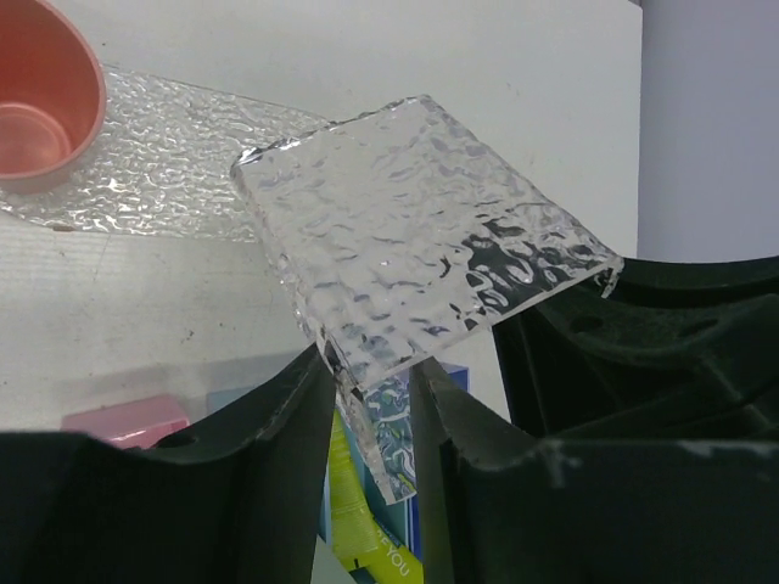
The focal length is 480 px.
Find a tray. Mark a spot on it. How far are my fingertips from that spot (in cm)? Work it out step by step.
Where the fingertips would meet: pixel (370, 352), depth ≈ 14.9 cm
Tray: pixel (172, 159), depth ≈ 36.2 cm
Ahead = object depth - fingertip depth = 36.2 - 14.9 = 21.3 cm
Right of the fingertips ≈ -15.9 cm
Down from the fingertips ≈ -12.2 cm
Distance = √(ahead² + right² + down²) = √(21.3² + (-15.9)² + (-12.2)²) = 29.2 cm
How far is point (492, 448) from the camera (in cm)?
7.1
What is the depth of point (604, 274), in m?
0.130
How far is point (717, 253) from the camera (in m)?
0.651
